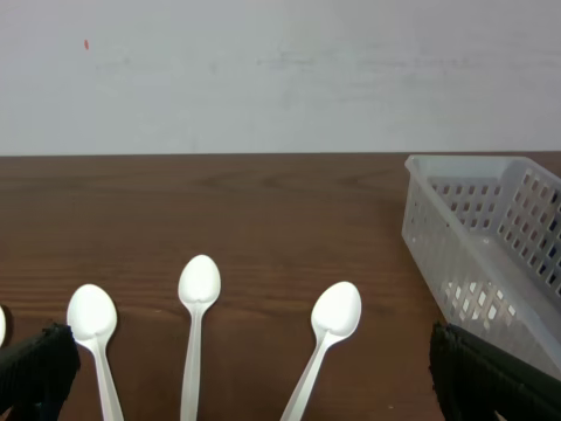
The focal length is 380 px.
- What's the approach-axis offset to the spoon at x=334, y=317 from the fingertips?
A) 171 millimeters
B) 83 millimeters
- A
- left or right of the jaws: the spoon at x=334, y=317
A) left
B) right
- B
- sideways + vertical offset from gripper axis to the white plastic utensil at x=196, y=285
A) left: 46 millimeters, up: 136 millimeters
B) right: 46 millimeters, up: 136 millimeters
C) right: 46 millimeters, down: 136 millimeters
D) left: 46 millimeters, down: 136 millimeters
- D
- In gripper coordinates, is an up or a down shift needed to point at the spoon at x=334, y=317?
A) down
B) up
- A
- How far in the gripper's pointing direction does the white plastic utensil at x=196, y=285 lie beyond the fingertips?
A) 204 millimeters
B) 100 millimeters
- A
